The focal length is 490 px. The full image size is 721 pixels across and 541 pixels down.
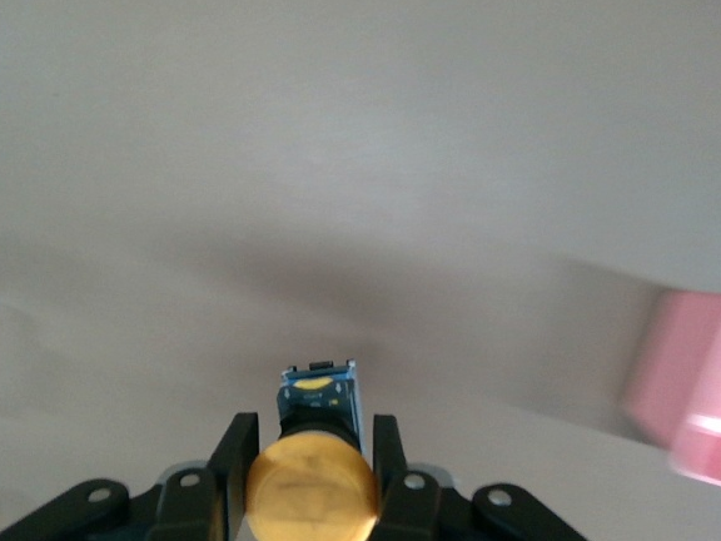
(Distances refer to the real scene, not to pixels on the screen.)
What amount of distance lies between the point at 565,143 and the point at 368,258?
0.483ft

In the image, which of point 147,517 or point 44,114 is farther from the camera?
point 44,114

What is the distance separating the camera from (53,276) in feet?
1.051

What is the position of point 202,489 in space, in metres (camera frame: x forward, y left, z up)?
(0.113, 0.037, -0.051)

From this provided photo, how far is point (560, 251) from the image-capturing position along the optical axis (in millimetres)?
322

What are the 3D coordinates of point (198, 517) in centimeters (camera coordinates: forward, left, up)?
(10.2, 3.5, -5.3)

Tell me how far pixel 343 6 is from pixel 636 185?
8.70 inches

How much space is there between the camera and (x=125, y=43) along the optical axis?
302mm

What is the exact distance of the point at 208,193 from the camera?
31.5cm

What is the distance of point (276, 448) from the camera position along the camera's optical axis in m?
0.130

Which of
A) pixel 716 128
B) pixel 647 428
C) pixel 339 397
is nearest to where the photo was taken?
pixel 339 397

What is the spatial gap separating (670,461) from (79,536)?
0.375 m

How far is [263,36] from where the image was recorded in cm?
30.3

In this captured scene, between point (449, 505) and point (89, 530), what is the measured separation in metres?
0.079

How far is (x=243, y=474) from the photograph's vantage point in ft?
0.450

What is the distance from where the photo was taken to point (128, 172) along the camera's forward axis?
313 mm

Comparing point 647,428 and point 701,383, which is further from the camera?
point 647,428
